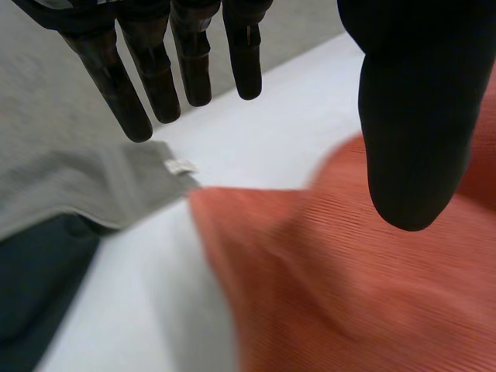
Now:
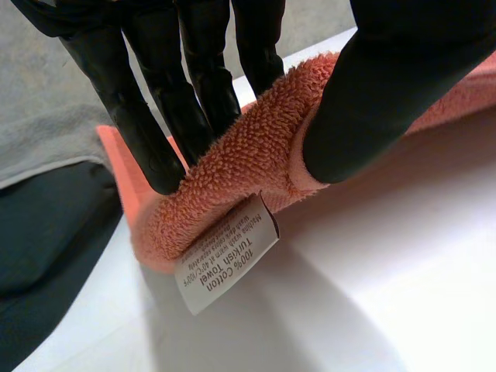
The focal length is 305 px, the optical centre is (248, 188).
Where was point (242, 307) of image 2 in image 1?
[195, 340]
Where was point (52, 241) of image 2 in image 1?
[29, 292]
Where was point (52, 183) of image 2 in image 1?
[26, 238]
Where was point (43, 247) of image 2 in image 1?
[21, 299]
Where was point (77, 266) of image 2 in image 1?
[54, 313]
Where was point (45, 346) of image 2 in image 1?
out of view
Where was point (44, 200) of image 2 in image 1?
[20, 255]
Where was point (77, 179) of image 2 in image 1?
[50, 231]
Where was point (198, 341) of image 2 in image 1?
out of view
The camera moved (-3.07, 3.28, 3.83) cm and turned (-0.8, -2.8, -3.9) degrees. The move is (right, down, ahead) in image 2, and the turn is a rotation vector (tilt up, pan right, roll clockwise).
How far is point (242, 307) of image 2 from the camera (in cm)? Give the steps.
In image 1: (195, 340)
Lens distortion: small
Corrected for the turn = (195, 340) rotated by (0.8, 2.8, 3.9) degrees = (201, 330)
Shift in x = 201 - 242 = -41 px
Pixels from centre = 201 - 248 = -47 px
Depth = (focal length * move right - pixels from centre * move ahead) / shift = (305 * (-3.07) - (-47) * 3.83) / (-41) = (-936.35 - (-180.01)) / (-41) = -756.34 / (-41) = 18.4 cm
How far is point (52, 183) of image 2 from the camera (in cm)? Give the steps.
In image 1: (26, 238)
Lens distortion: small
Corrected for the turn = (26, 238) rotated by (0.8, 2.8, 3.9) degrees = (46, 218)
Shift in y = 218 - 183 = 35 px
Pixels from centre = 218 - 188 = 30 px
Depth = (focal length * move down - pixels from centre * move ahead) / shift = (305 * 3.28 - 30 * 3.83) / 35 = (1000.4 - 114.9) / 35 = 885.5 / 35 = 25.3 cm
